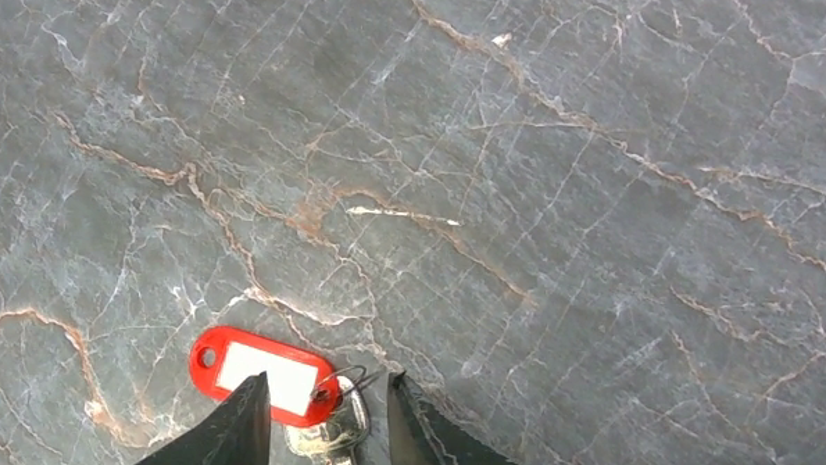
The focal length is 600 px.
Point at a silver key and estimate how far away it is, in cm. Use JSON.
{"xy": [326, 442], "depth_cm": 17.1}
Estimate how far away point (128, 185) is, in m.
0.202
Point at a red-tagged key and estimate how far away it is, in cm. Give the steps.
Position in the image: (232, 353)
Endpoints: (190, 352), (339, 402)
Span in pixels = √((339 - 190)² + (402 - 352)²) = 157 px
Real span ≈ 5.0 cm
Distance = focal length × real span / span in pixels = 600 × 5.0 / 157 = 19.1 cm
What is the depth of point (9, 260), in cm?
21.1
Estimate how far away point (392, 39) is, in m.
0.184
